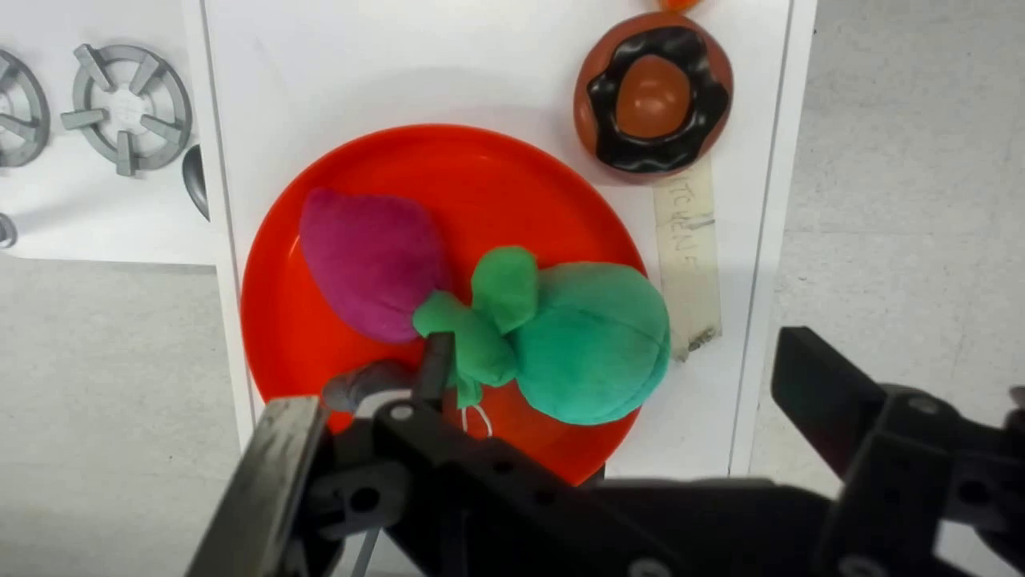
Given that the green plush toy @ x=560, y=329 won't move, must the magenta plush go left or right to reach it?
right

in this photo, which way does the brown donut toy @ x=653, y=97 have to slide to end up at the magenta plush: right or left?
left

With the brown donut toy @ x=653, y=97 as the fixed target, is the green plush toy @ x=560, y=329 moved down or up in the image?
up

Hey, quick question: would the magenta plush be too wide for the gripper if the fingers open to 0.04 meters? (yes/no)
Yes

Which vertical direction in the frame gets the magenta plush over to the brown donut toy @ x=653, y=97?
up

